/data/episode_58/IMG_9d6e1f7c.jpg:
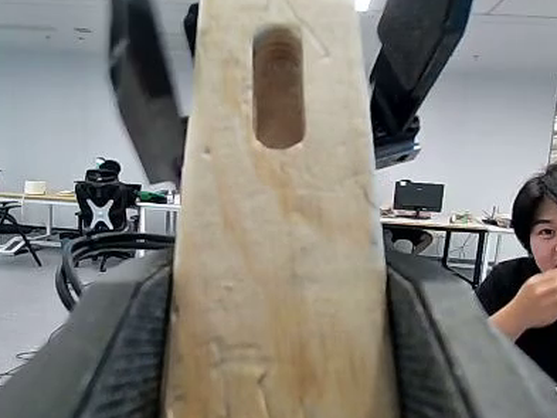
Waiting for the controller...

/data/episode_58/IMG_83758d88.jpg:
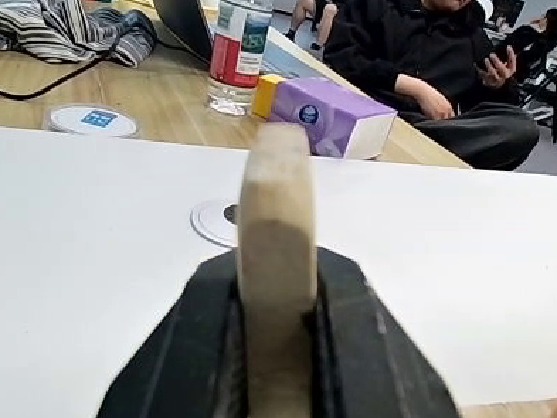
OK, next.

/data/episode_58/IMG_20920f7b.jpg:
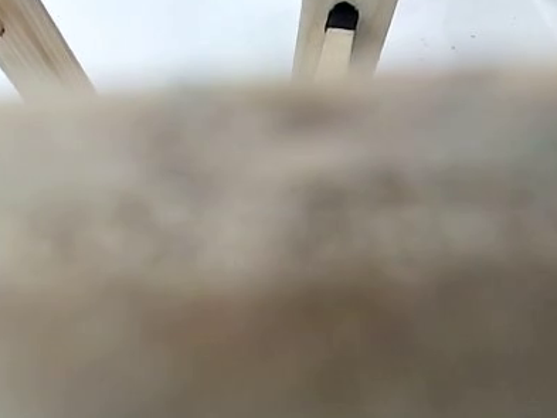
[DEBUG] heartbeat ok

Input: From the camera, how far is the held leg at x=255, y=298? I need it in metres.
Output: 0.051 m
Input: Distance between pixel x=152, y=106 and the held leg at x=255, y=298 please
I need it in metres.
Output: 0.048 m
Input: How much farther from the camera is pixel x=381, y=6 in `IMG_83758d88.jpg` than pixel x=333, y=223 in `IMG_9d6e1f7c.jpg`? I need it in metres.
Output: 1.161 m
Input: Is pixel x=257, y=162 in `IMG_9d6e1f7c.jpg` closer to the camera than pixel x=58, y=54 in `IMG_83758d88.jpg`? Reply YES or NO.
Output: YES
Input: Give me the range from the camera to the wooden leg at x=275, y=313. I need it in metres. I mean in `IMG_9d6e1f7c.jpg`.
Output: 0.076 m
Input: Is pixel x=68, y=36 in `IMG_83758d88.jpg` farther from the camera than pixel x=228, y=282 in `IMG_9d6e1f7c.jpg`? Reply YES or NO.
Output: YES
